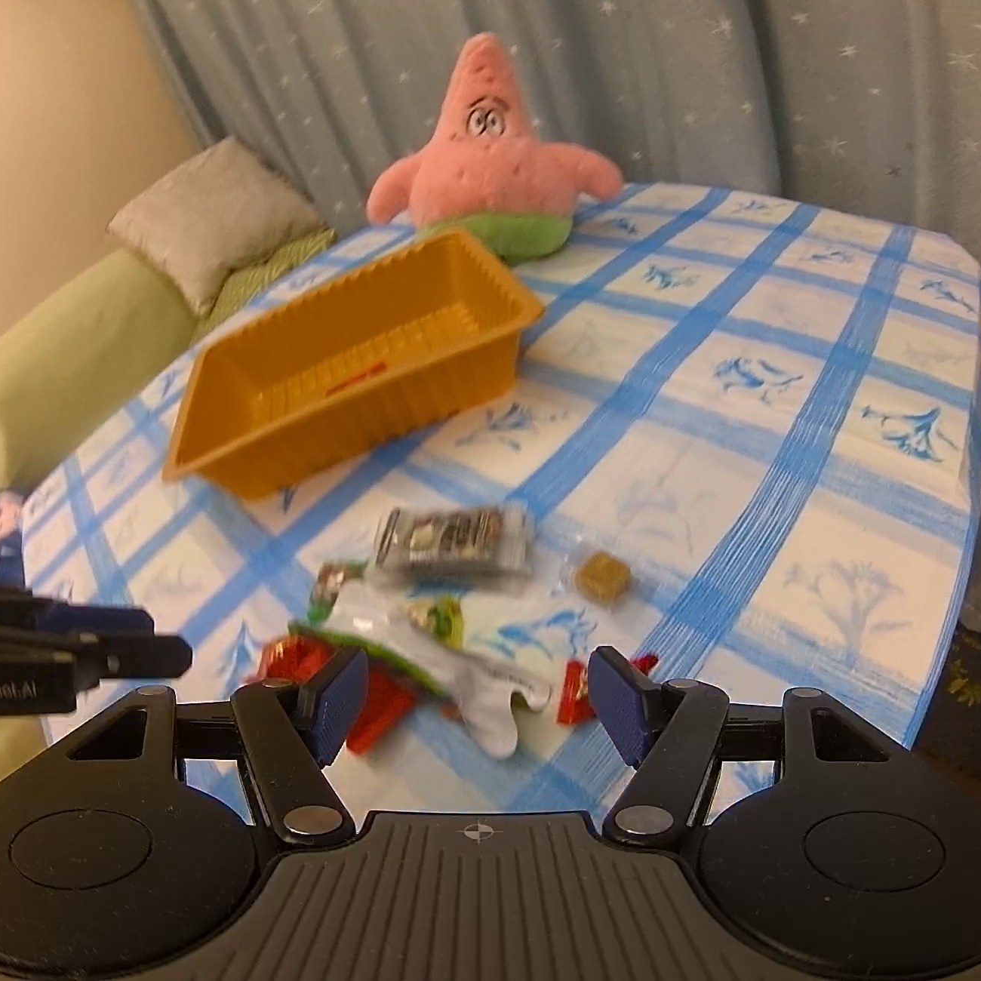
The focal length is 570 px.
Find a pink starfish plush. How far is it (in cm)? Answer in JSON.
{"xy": [487, 166], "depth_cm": 43.8}
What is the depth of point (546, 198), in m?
0.463
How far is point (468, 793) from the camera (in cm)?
21.4
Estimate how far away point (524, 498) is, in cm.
31.8
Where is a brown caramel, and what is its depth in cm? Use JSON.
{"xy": [601, 577], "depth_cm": 25.4}
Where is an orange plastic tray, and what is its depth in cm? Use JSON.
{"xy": [344, 446], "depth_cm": 37.6}
